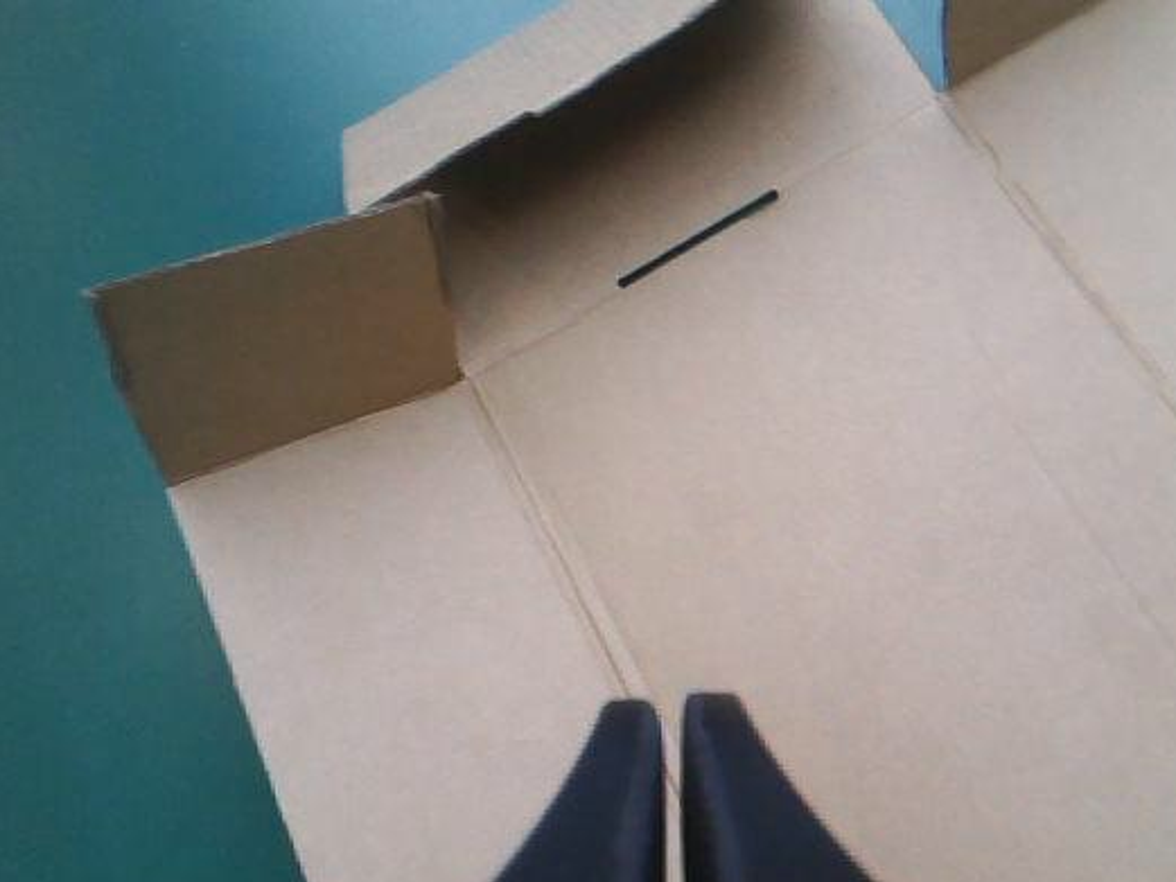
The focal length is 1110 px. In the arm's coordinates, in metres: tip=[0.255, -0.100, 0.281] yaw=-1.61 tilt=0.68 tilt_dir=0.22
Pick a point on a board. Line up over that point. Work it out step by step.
Board: at (894, 519)
Where the gripper would land: (821, 801)
Offset right in the image: about 0.028 m
Offset up in the image: about 0.080 m
Image right, in the arm's axes = (cos(yaw), sin(yaw)) = (cos(-1.61), sin(-1.61)) = (-0.039, -0.999)
Image up, in the arm's axes = (-sin(yaw), cos(yaw)) = (0.999, -0.039)
Move = offset right * image right + offset up * image up = 0.028 * (-0.039, -0.999) + 0.080 * (0.999, -0.039) = (0.079, -0.031) m
Goal = tip + move = (0.255, -0.100) + (0.079, -0.031) = (0.334, -0.131) m
Length of the move = sqrt(0.079^2 + (-0.031)^2) = 0.085 m
Lined up already (within 0.02 m)? 0.085 >= 0.02, so no
